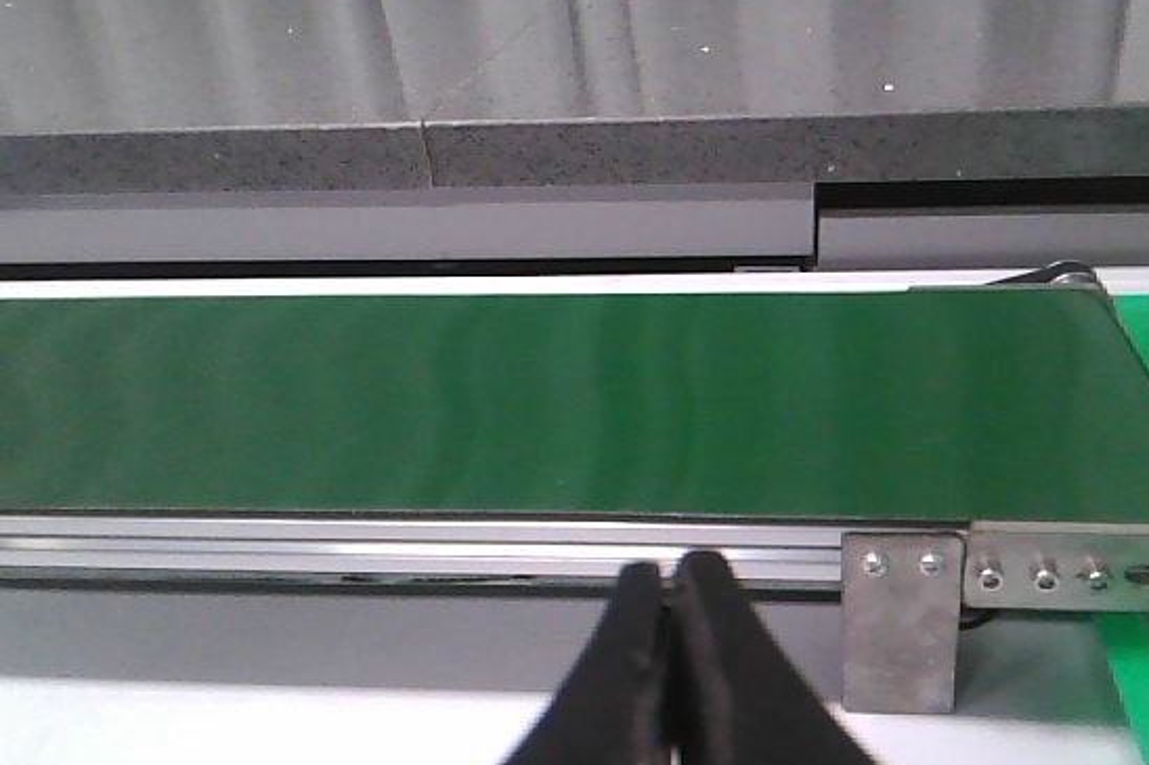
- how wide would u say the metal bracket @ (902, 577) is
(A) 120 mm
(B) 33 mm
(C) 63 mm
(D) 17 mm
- (B)
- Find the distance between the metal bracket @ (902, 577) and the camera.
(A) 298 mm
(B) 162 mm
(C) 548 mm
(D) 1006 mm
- (A)
